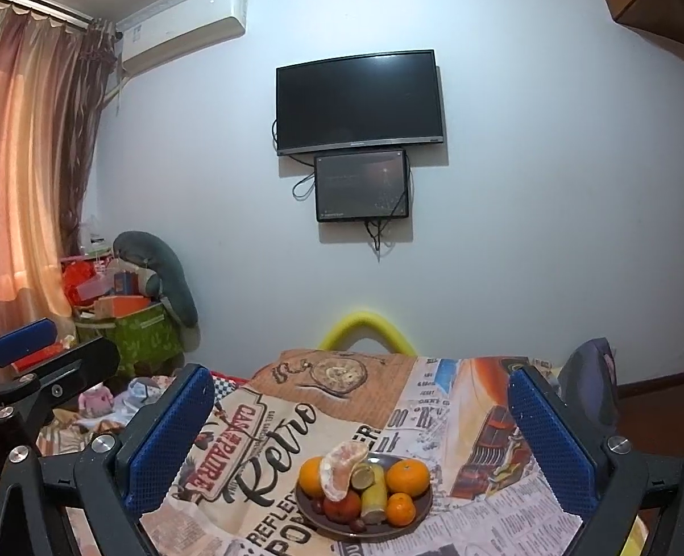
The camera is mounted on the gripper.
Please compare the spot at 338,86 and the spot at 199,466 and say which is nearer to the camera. The spot at 199,466.
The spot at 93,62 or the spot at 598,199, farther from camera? The spot at 93,62, it's more distant.
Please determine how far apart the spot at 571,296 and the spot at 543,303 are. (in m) Best guess: 0.15 metres.
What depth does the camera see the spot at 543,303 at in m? 1.40 metres or so.
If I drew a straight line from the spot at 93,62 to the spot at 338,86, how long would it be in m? Around 1.64 metres, point to point.
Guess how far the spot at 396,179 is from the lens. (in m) I'd estimate 1.38 metres.
